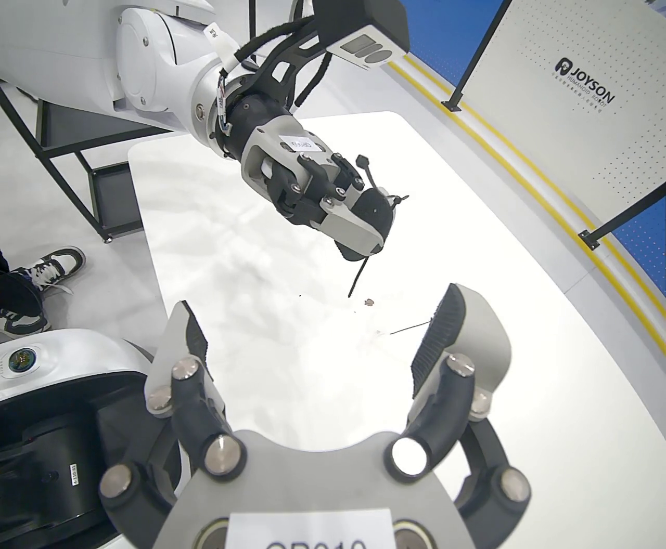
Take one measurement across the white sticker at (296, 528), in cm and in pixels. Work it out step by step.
Physical span ≈ 3.2 cm
Endpoints: (228, 528), (393, 528)
Span in pixels = 393 - 228 = 165 px
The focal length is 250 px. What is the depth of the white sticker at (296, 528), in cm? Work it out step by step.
Distance = focal length * physical span / span in pixels = 250 * 3.2 / 165 = 4.8 cm
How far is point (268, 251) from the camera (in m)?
0.36
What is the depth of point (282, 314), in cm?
32.0
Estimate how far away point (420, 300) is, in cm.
36.8
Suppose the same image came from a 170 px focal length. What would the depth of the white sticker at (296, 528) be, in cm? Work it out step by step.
Distance = focal length * physical span / span in pixels = 170 * 3.2 / 165 = 3.3 cm
